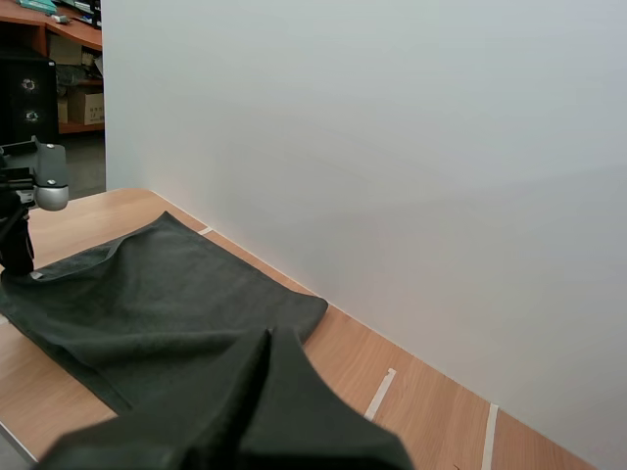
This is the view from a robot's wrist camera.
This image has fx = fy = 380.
Operator: How much distance separates the camera from point (79, 106) in centimeters?
Robot: 218.0 cm
Operator: how far away is point (546, 73) from point (185, 400)
[centimeters]
Robot: 51.4 cm
Operator: Work out whether point (185, 400) or point (522, 441) is the more distant one.
Robot: point (522, 441)
Operator: Which sits further from the lens, point (123, 162) or point (546, 73)?
Robot: point (123, 162)
Operator: Kindly provide the distance between point (79, 106) and point (123, 162). [centimeters]
Robot: 173.3 cm
Operator: what is distance between point (598, 266) and point (522, 441)
[centimeters]
Robot: 28.7 cm
Operator: How far does the camera sit from point (476, 451) in centimeters?
Robot: 52.4 cm
